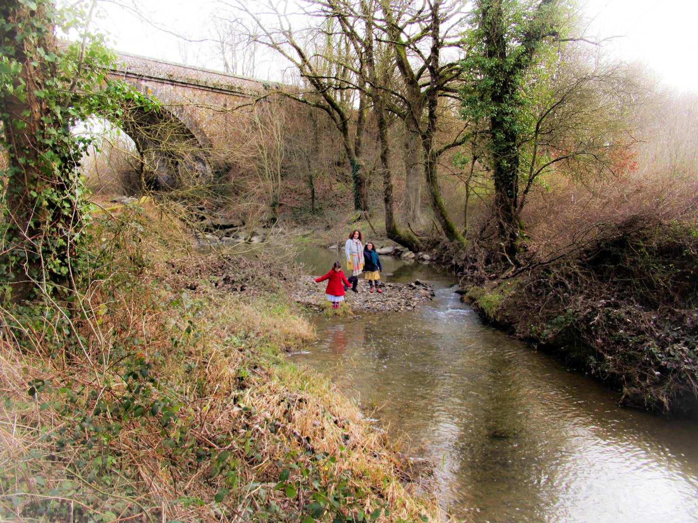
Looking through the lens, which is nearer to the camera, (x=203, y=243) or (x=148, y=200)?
(x=148, y=200)

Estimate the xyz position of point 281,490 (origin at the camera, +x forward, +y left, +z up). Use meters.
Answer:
(3.45, 0.55, -1.88)

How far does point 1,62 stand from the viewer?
14.4ft

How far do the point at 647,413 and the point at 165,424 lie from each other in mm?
6873

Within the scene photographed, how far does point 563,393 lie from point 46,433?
23.5 ft

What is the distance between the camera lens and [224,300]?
914 cm

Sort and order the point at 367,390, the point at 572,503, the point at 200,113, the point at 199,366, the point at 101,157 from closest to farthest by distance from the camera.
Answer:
the point at 572,503 → the point at 199,366 → the point at 367,390 → the point at 101,157 → the point at 200,113

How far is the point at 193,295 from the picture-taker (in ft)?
26.0

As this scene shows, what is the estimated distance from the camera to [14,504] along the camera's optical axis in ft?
7.99

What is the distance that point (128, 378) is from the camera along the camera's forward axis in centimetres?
393

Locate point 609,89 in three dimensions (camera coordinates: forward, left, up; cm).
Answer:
(1138, -703, 463)

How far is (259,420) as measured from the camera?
174 inches

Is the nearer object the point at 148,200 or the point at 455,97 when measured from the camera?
the point at 148,200

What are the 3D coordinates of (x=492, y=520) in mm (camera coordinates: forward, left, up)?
(4219, -1438, -2594)

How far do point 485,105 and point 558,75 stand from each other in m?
2.08

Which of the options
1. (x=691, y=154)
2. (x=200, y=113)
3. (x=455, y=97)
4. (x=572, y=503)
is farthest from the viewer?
(x=455, y=97)

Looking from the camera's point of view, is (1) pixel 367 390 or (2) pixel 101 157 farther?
(2) pixel 101 157

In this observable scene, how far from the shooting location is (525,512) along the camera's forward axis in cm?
436

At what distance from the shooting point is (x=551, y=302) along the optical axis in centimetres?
928

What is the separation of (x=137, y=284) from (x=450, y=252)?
1478cm

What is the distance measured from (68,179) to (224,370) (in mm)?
3147

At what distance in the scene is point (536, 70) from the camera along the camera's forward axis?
12227 millimetres

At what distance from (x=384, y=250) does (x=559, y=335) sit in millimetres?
15554
